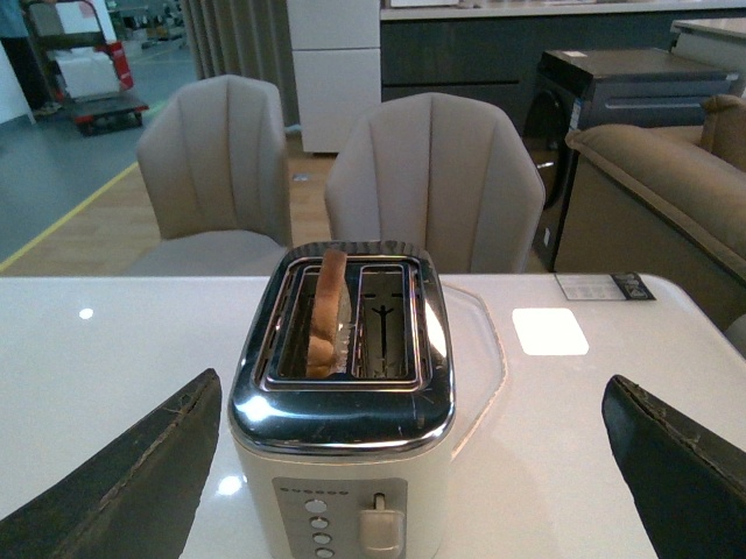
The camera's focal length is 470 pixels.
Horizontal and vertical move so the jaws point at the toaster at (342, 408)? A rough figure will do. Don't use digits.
left by three centimetres, down by fourteen centimetres
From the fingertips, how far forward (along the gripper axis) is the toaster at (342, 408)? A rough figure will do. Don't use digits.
fourteen centimetres
